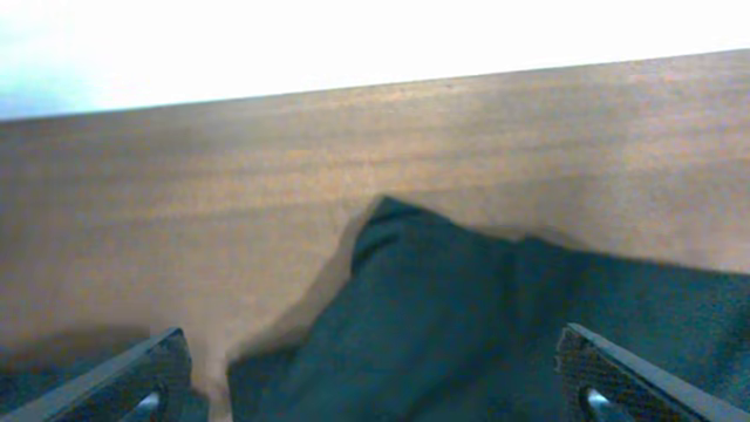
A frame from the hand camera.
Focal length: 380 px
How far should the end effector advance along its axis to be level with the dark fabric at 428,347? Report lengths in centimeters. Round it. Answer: 18 centimeters
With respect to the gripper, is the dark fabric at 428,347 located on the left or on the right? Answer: right
